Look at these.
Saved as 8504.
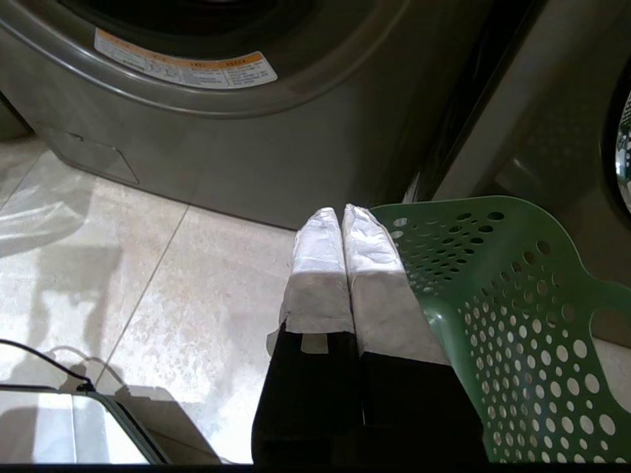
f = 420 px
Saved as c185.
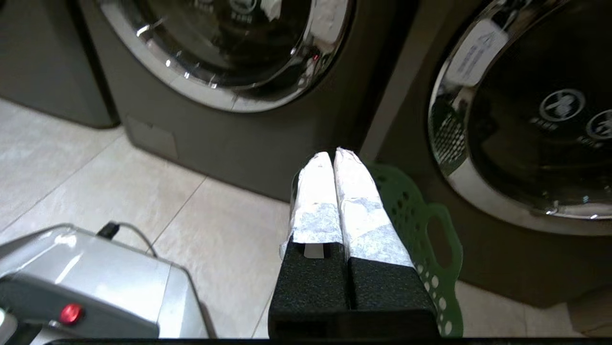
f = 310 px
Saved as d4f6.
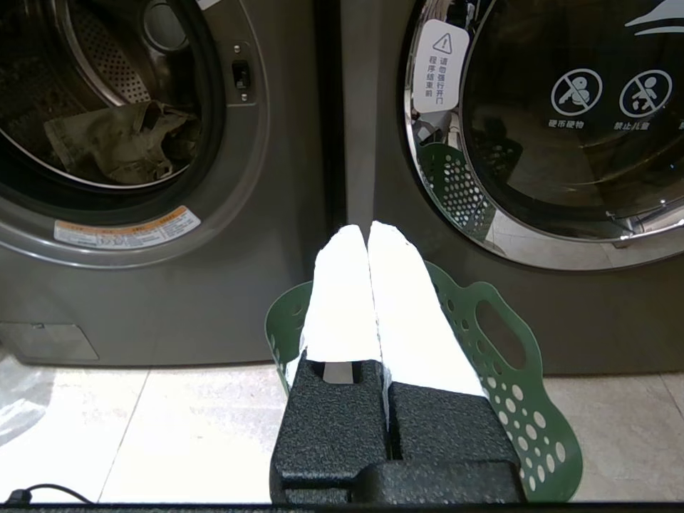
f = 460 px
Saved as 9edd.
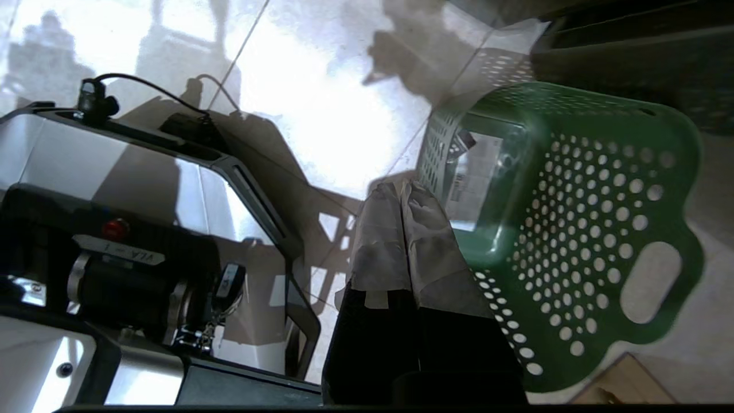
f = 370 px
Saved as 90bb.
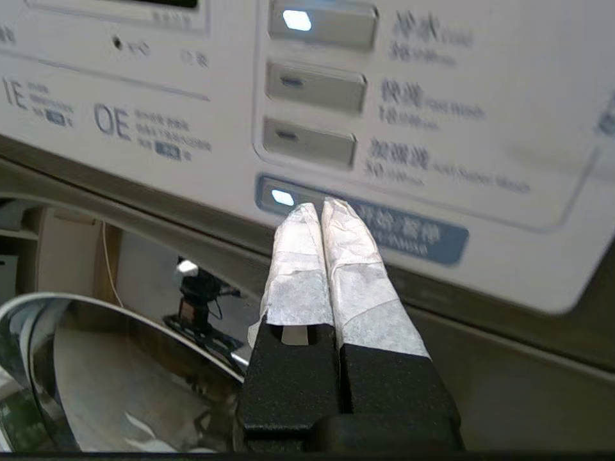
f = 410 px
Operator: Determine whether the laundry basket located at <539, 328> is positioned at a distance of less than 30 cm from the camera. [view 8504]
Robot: no
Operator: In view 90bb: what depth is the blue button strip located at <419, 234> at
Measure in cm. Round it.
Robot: 13
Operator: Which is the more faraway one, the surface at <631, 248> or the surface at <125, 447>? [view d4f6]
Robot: surface at <125, 447>
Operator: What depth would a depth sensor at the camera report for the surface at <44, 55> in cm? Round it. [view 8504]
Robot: 55
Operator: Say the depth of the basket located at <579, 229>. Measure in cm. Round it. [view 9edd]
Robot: 58
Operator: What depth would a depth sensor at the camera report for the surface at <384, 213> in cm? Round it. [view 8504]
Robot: 50
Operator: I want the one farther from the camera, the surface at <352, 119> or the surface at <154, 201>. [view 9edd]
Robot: surface at <352, 119>
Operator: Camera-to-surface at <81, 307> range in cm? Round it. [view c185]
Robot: 50
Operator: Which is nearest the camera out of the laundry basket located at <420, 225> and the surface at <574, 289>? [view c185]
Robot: laundry basket located at <420, 225>
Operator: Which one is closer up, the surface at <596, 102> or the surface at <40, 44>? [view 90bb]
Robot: surface at <596, 102>
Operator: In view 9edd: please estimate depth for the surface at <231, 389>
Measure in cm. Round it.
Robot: 32
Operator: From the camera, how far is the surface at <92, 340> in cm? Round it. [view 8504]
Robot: 72
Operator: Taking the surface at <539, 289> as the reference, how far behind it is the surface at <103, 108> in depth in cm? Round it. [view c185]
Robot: 15
